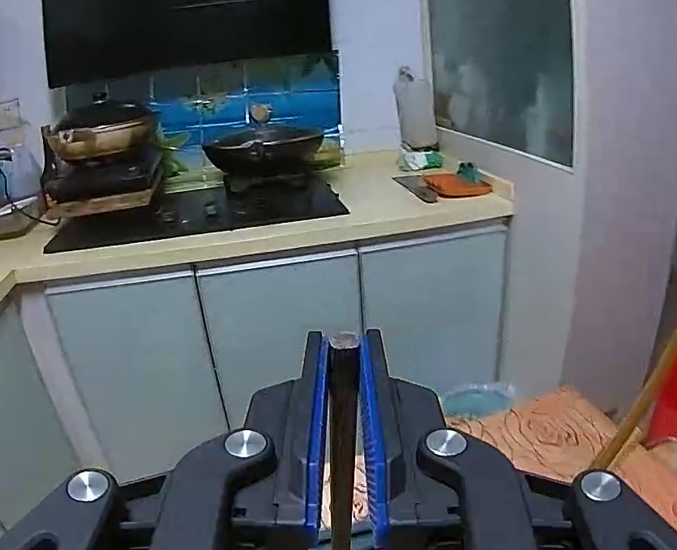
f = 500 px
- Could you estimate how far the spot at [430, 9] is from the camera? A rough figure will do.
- 143 centimetres
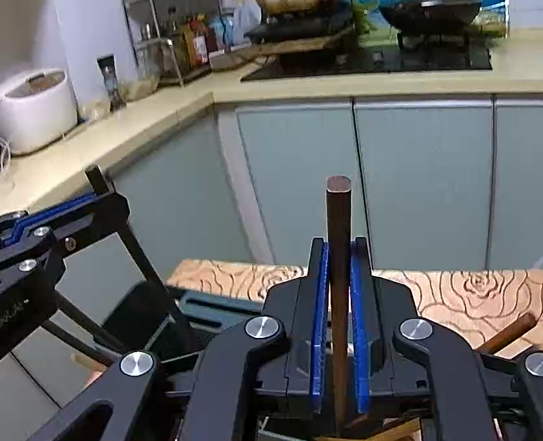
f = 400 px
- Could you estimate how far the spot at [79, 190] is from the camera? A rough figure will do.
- 80 centimetres
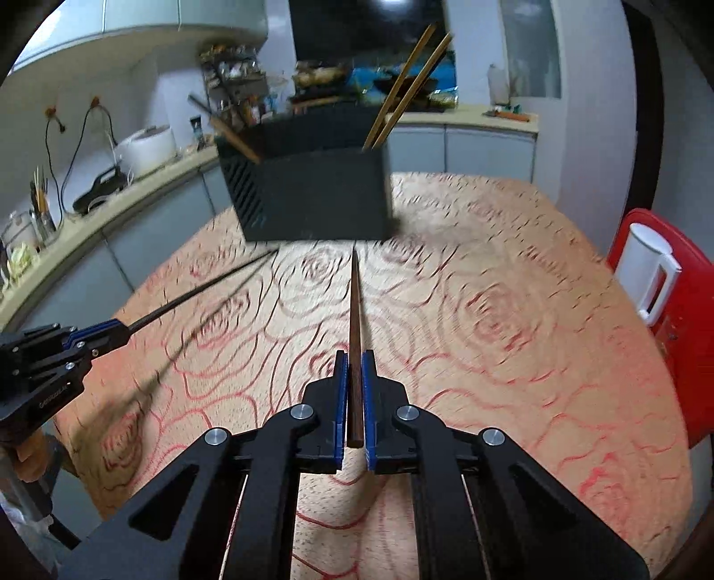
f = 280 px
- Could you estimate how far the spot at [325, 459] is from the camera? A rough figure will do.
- 7 centimetres
